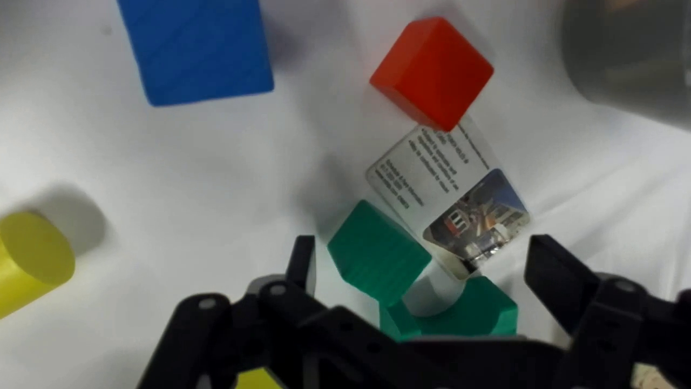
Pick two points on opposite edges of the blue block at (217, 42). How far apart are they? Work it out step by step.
Real size: about 3.0 cm
Endpoints: (134, 54), (265, 36)
Size in pixels = sqrt((265 - 134)^2 + (54 - 36)^2) = 132 px
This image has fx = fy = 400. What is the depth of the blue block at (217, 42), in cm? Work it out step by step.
Depth = focal length * real size / size in pixels = 400 * 3.0 / 132 = 9.1 cm
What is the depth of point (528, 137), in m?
0.190
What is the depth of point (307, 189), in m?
0.172
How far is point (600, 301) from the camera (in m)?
0.105
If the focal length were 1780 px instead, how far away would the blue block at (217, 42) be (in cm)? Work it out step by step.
Depth = focal length * real size / size in pixels = 1780 * 3.0 / 132 = 40.5 cm
